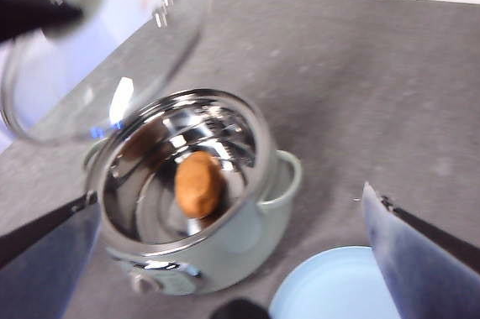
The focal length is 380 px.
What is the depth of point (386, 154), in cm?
52.1
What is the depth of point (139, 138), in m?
0.523
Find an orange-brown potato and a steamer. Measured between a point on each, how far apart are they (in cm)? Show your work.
Orange-brown potato: pixel (199, 183), depth ~ 45.5 cm
Steamer: pixel (187, 197), depth ~ 45.1 cm
Gap across the image ~ 2.2 cm
Depth gap = 45.5 - 45.1 = 0.4 cm
Distance = sqrt(gap across the image**2 + depth gap**2) = sqrt(2.2**2 + 0.4**2) = 2.2 cm
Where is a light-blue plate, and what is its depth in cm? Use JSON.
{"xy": [337, 293], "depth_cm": 42.3}
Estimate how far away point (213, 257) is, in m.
0.396
